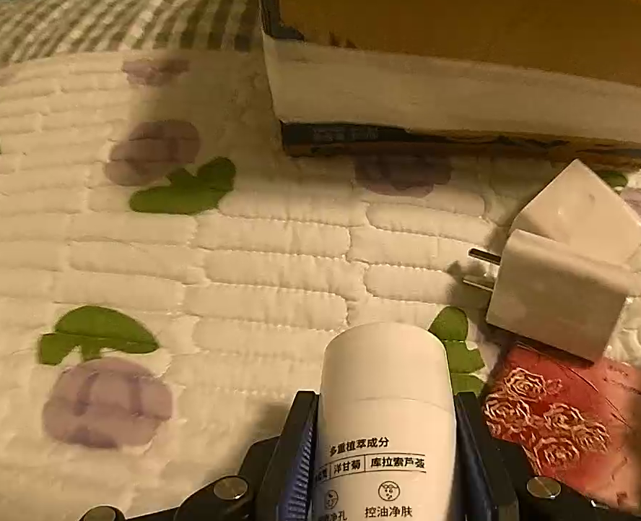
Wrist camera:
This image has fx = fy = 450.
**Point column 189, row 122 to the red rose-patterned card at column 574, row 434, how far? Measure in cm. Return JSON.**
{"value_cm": 22.1}

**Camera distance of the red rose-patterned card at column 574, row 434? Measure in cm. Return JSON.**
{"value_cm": 13.1}

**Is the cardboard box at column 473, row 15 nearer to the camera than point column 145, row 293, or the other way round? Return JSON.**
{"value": "cardboard box at column 473, row 15"}

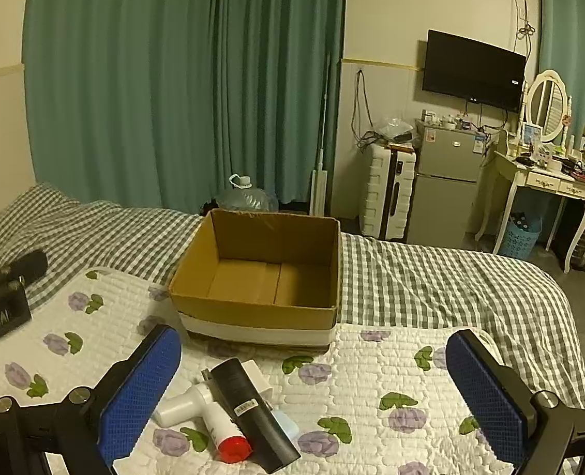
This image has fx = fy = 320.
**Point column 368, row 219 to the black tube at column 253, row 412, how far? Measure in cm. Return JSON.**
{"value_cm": 171.9}

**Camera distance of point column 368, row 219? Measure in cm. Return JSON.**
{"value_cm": 192.6}

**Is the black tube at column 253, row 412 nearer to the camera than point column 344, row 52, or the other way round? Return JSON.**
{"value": "black tube at column 253, row 412"}

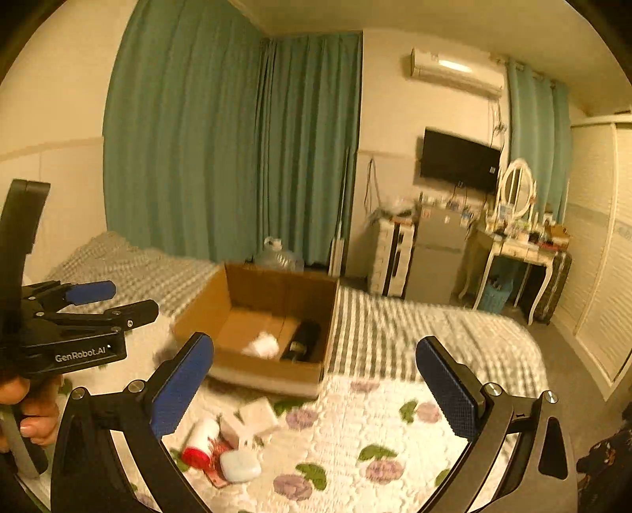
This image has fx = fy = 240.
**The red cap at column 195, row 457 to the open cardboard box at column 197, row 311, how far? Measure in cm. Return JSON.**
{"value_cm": 22.6}

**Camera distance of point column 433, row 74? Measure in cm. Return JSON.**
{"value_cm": 138.8}

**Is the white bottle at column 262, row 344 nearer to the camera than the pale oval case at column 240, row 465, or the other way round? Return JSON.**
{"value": "pale oval case"}

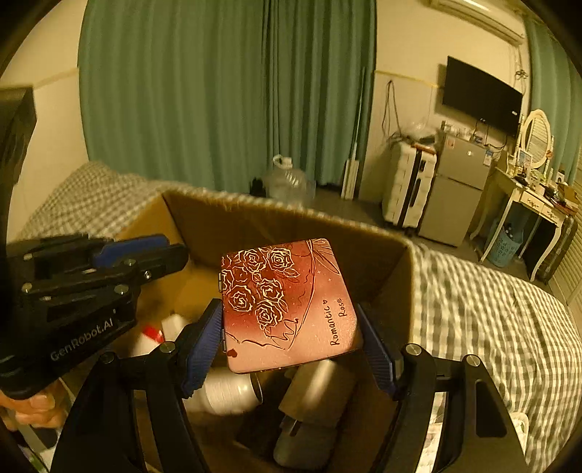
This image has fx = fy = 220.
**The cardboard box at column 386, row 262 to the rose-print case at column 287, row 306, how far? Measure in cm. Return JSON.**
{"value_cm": 8.3}

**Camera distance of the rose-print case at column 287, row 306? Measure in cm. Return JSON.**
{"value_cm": 10.9}

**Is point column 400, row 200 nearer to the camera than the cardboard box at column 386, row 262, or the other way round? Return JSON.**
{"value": "cardboard box at column 386, row 262"}

